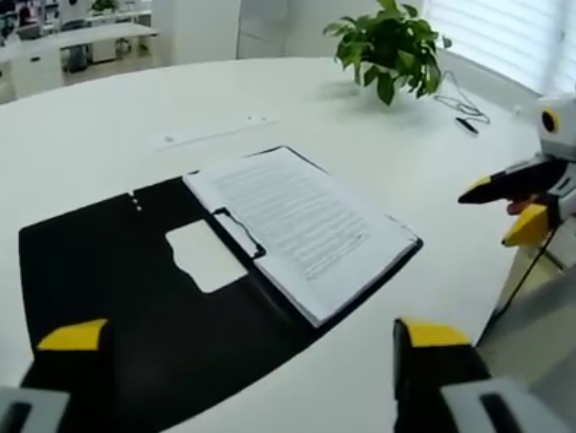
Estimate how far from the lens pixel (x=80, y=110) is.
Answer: Somewhere near 0.615 meters.
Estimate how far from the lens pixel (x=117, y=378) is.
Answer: Somewhere near 0.217 meters.
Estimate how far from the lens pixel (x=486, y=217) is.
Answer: Somewhere near 0.504 meters.
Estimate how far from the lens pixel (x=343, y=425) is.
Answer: Somewhere near 0.224 meters.
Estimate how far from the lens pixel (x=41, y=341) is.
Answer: Somewhere near 0.216 meters.
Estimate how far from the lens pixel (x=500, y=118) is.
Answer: Somewhere near 1.214 meters.
